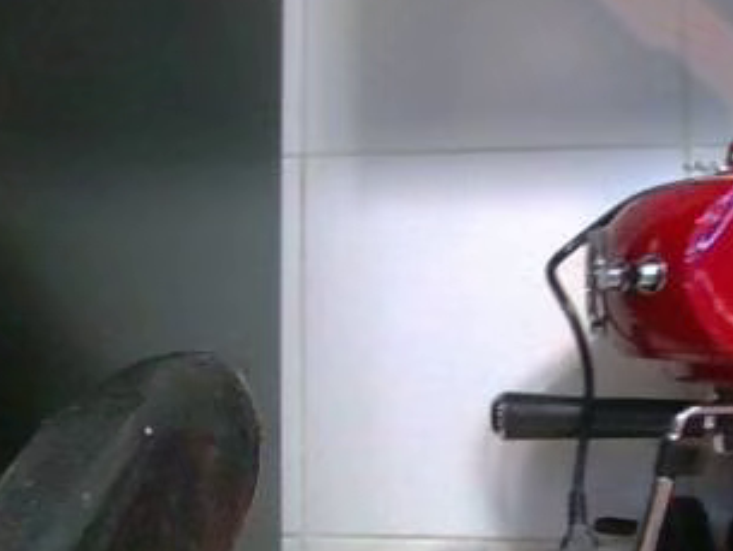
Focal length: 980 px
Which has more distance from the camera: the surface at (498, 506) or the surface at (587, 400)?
the surface at (498, 506)
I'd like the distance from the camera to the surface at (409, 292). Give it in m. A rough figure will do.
0.73 metres
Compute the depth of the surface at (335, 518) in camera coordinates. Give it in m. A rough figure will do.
0.74 metres
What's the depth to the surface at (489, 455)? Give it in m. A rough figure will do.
0.72 metres
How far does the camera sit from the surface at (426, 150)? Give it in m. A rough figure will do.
0.73 metres
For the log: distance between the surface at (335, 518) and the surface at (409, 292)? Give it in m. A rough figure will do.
0.18 metres
